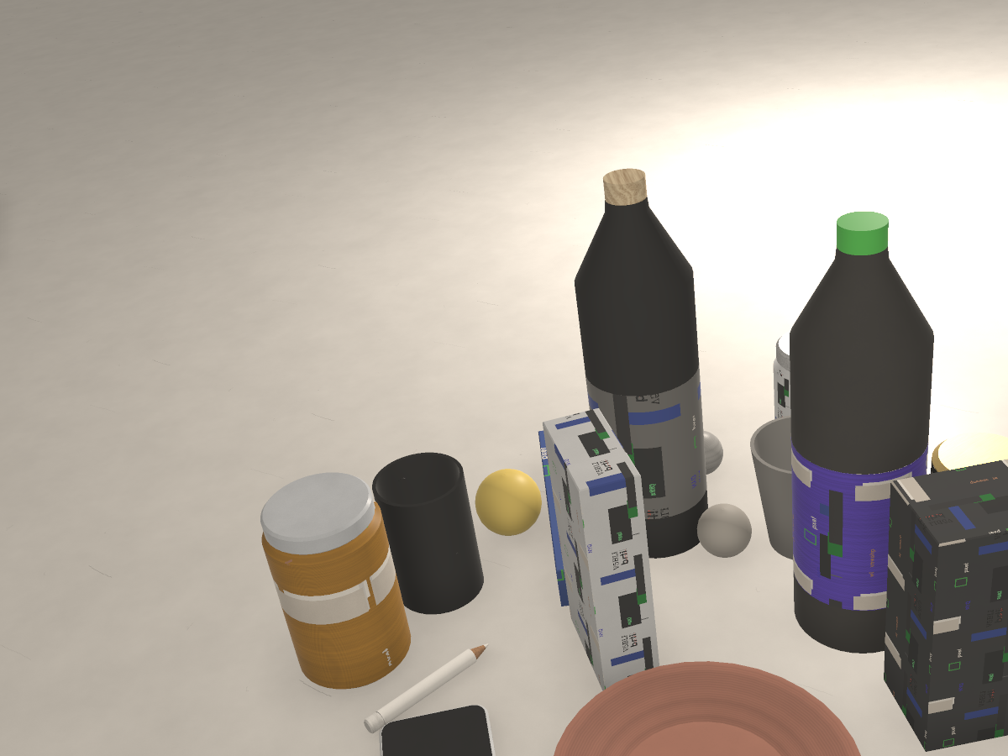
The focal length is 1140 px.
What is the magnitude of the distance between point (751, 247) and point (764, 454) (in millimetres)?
553

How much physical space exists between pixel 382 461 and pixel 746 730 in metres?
0.472

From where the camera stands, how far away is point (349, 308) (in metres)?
1.414

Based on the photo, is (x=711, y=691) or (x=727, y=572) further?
(x=727, y=572)

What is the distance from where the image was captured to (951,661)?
2.257 feet

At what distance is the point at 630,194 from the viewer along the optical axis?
79.9 cm

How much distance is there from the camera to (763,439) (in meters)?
0.903

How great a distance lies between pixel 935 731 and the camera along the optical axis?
0.716m

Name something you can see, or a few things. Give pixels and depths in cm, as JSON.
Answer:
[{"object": "bottle", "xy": [646, 358], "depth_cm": 83.1}, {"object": "box", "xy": [602, 544], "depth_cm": 73.6}]

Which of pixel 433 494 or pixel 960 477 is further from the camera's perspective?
pixel 433 494

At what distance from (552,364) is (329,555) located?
1.617ft

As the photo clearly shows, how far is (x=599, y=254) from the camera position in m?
0.820

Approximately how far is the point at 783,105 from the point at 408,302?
80.1cm

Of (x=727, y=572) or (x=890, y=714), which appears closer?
(x=890, y=714)

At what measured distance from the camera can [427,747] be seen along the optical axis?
776 mm

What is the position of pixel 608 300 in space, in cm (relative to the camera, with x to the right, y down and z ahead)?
(7.5, -5.6, 81.5)

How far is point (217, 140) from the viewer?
212.6cm

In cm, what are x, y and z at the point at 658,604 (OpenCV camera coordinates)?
(11.9, 17.4, 87.8)
